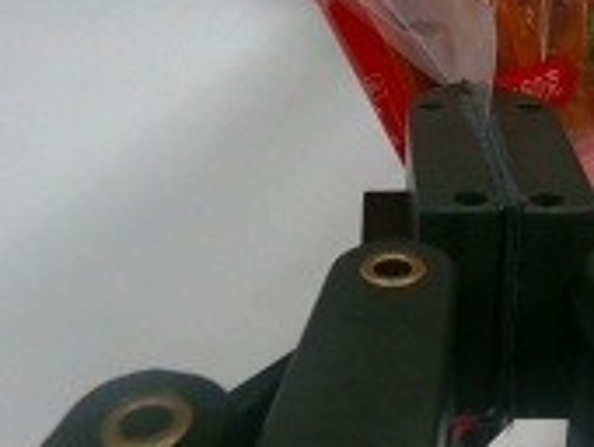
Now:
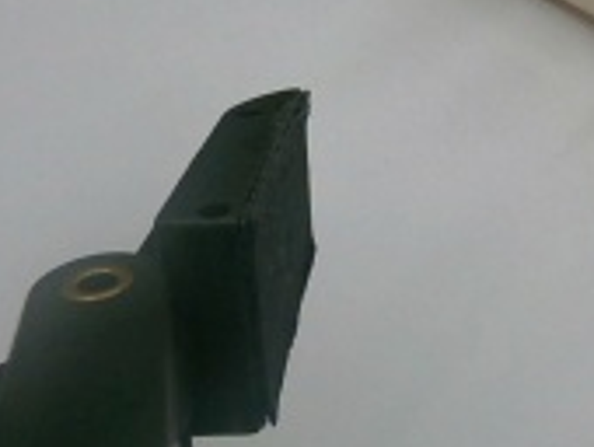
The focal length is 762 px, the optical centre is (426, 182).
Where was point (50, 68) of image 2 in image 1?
out of view
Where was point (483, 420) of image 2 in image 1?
out of view
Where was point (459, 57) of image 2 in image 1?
[342, 135]
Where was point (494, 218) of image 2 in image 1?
hidden
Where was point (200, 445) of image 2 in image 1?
out of view
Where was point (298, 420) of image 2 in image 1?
out of view
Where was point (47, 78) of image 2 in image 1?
out of view
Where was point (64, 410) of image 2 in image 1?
on the gripper
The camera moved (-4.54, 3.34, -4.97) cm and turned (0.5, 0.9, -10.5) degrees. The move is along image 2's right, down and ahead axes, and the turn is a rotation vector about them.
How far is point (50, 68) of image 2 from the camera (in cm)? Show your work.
Match in image 1: out of view, so can't triangulate
Estimated depth ~ 28.0 cm
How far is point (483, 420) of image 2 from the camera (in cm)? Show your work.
Match in image 1: out of view, so can't triangulate
Estimated depth ~ 21.4 cm
